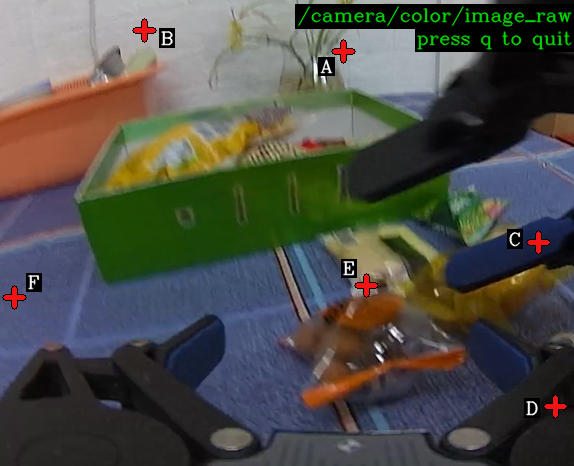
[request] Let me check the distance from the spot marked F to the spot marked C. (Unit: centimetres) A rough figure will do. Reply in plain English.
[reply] Approximately 35 centimeters.
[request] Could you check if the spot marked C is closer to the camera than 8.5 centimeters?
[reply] Nope
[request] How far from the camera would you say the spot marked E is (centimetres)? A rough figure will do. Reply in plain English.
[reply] 23 centimeters, roughly.
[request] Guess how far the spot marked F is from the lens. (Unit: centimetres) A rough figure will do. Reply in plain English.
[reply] Roughly 27 centimeters.
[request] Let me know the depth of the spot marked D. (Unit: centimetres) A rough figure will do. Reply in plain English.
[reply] Approximately 7 centimeters.
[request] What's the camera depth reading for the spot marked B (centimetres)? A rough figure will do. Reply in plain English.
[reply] Estimated at 61 centimeters.
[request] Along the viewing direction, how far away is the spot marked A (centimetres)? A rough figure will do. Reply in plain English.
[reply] Maybe 69 centimeters.
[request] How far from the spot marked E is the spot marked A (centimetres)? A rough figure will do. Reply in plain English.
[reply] Best guess: 59 centimeters.
